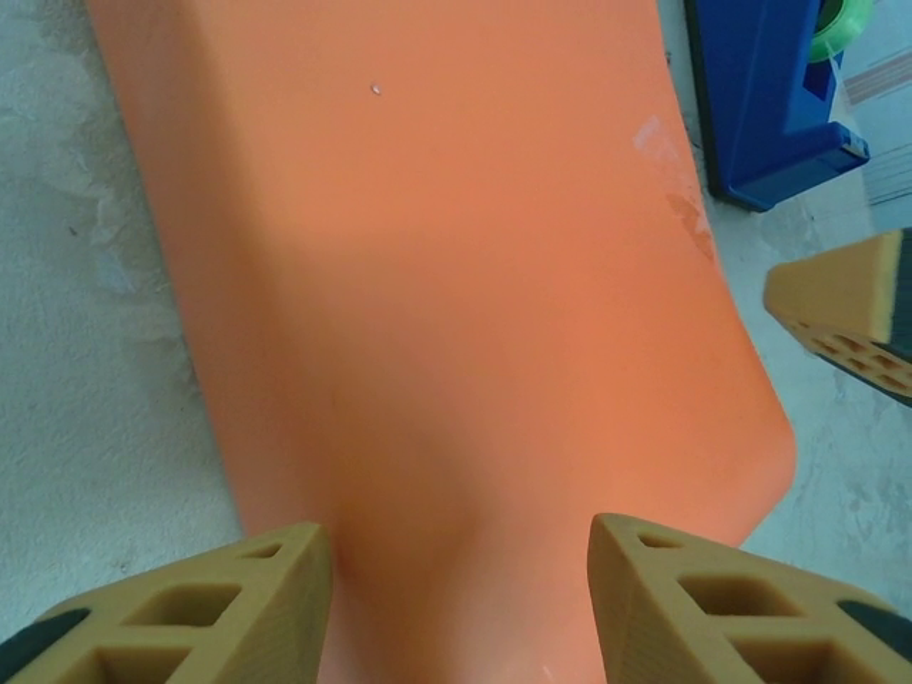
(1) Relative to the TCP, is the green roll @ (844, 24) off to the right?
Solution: Yes.
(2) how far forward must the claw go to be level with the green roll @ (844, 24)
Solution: 27.9 cm.
